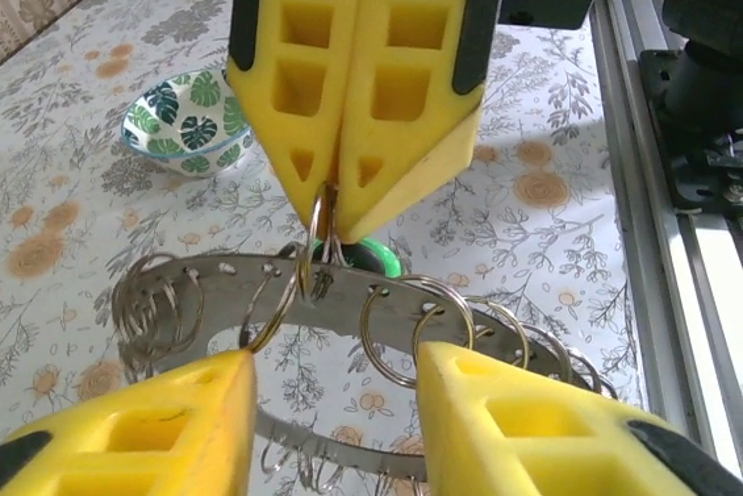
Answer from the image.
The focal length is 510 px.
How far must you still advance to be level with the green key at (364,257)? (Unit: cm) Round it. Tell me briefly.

Looks like 3 centimeters.

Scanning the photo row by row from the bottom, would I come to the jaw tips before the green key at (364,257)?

Yes.

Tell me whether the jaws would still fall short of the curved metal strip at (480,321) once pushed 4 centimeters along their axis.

No.

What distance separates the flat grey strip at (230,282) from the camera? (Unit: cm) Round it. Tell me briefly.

Approximately 11 centimeters.

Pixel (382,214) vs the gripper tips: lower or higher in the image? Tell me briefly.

Pixel (382,214) is higher in the image.

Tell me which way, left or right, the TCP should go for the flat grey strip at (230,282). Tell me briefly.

left

